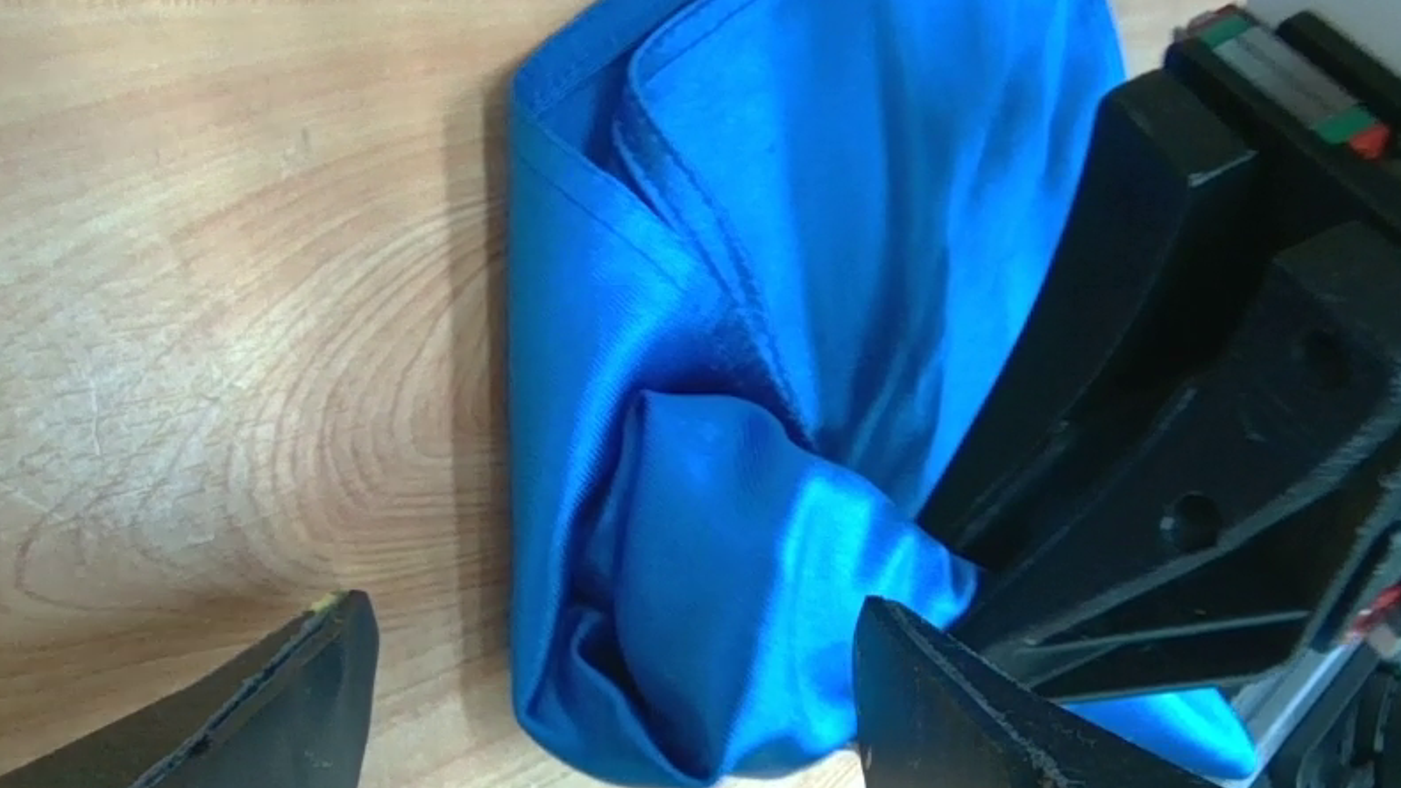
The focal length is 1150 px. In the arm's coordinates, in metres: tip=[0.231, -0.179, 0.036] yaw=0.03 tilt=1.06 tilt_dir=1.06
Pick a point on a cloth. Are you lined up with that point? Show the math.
Cloth: pixel (803, 117)
Spot straight below the gripper: (463, 603)
Error right in the image ≈ 0.069 m
Error up in the image ≈ 0.085 m
Image right, in the arm's axes = (cos(yaw), sin(yaw)) = (cos(0.03), sin(0.03)) = (1.000, 0.030)
Image up, in the arm's axes = (-sin(yaw), cos(yaw)) = (-0.030, 1.000)
Move = error right * image right + error up * image up = 0.069 * (1.000, 0.030) + 0.085 * (-0.030, 1.000) = (0.066, 0.087) m
Target = tip + move = (0.231, -0.179) + (0.066, 0.087) = (0.297, -0.092) m
Length of the move = sqrt(0.066^2 + 0.087^2) = 0.109 m
Lined up (within 0.02 m)? 0.109 >= 0.02, so no
